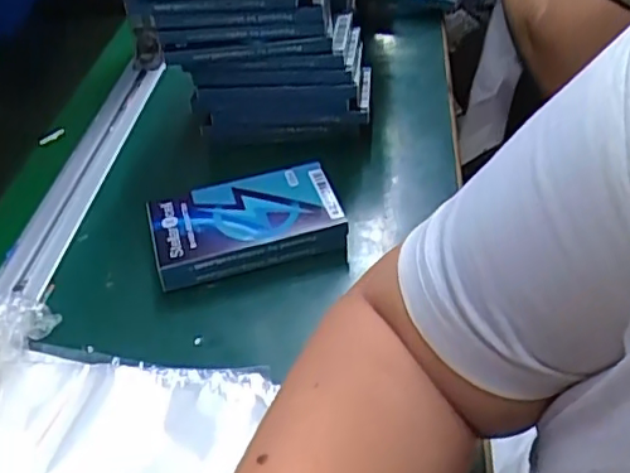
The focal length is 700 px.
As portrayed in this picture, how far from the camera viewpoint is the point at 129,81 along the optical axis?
29.05 inches

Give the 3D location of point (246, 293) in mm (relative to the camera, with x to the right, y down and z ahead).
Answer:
(-48, 40, 490)

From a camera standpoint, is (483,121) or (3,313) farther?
(483,121)

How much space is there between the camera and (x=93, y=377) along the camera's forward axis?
0.417 metres

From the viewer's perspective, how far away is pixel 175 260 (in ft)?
1.567

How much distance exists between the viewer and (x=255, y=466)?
0.818ft

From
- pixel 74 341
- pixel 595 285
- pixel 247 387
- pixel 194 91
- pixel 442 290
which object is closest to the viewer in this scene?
pixel 595 285

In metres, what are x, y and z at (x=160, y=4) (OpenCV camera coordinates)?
(-0.118, -0.178, 0.535)

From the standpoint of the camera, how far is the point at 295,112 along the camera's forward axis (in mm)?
584

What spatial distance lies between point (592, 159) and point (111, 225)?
0.439m

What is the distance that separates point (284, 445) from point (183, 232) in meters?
0.269

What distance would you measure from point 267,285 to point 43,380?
0.517 feet

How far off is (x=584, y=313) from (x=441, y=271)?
0.059 metres

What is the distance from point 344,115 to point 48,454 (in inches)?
13.65

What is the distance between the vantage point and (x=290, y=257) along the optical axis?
0.498 m

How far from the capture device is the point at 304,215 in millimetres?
506

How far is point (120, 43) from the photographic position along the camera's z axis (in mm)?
782

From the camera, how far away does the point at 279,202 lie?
515 mm

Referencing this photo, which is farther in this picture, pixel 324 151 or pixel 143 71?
pixel 143 71

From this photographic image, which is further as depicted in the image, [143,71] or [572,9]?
[143,71]

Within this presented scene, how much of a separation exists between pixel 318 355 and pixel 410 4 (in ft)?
2.060

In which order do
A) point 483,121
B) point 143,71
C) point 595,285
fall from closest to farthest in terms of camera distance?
point 595,285 → point 143,71 → point 483,121

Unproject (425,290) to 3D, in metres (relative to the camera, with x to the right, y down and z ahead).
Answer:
(0.043, 0.021, 0.274)
